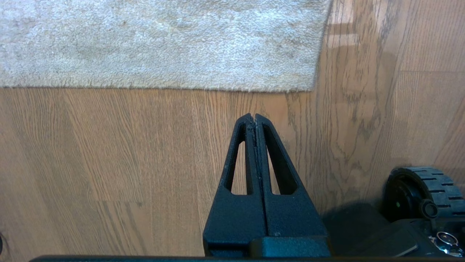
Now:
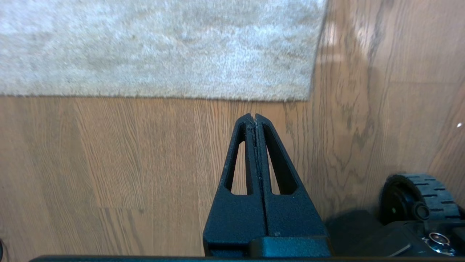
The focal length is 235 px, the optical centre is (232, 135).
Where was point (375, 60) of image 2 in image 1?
[384, 48]
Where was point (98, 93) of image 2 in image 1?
[90, 84]
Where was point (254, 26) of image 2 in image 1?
[255, 10]
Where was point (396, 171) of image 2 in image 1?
[401, 163]
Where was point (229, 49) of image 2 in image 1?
[228, 36]
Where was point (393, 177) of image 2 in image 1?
[399, 170]
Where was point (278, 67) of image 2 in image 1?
[280, 56]
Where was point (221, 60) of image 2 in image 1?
[219, 48]
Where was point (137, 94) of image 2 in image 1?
[131, 85]
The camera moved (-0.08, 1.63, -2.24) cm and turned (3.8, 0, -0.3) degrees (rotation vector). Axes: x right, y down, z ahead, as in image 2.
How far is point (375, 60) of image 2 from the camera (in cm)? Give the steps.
Match in image 1: (384, 48)
Lens distortion: small
With the camera's turn undone = (384, 48) rotated by (-3.8, 0, 0.3) degrees = (381, 66)
Shift in x = 381 - 375 = 6 px, too small to triangulate
Depth by eye: about 44.5 cm
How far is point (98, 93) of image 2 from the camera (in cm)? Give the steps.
Match in image 1: (90, 84)
Lens distortion: small
With the camera's turn undone = (90, 84) rotated by (-3.8, 0, 0.3) degrees = (92, 99)
Shift in x = 92 - 98 = -6 px, too small to triangulate
Depth by eye: about 48.0 cm
